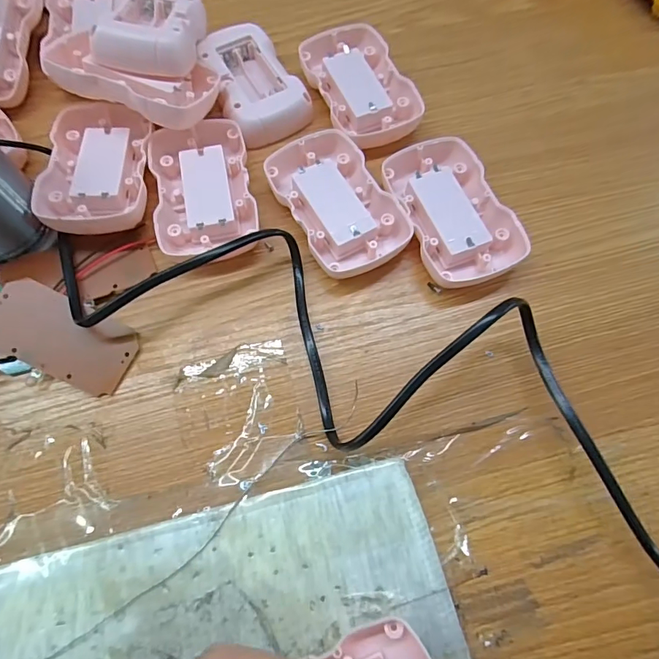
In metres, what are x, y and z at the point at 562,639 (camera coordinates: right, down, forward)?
(0.098, 0.130, 0.184)

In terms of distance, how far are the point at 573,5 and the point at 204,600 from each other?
0.44 meters

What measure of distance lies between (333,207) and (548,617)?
21.7cm

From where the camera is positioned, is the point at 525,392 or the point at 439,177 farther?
the point at 439,177

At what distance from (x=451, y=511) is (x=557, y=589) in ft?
0.17

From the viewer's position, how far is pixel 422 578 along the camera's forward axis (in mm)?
186

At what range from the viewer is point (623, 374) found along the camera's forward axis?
0.736 feet

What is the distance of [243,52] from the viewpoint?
0.29 meters

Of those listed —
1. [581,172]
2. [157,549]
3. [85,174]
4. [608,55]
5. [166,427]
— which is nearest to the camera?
[157,549]

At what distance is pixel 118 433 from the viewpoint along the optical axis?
21.3 centimetres

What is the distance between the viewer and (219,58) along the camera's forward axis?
0.918 ft

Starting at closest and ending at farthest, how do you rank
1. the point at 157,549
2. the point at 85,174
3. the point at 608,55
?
the point at 157,549
the point at 85,174
the point at 608,55

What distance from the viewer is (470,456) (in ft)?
0.69

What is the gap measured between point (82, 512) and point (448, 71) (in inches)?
13.19

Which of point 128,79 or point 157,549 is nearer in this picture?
point 157,549

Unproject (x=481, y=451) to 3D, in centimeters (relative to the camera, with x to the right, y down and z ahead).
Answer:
(7.2, 5.9, 21.0)

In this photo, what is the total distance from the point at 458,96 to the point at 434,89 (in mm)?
17

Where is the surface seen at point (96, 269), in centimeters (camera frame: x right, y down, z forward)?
(-12.5, -3.2, 23.7)

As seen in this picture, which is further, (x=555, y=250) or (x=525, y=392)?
(x=555, y=250)

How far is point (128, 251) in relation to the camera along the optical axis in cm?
24.4

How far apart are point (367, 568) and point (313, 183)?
0.20m

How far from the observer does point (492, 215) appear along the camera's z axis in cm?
24.6

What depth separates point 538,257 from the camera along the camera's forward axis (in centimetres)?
24.8
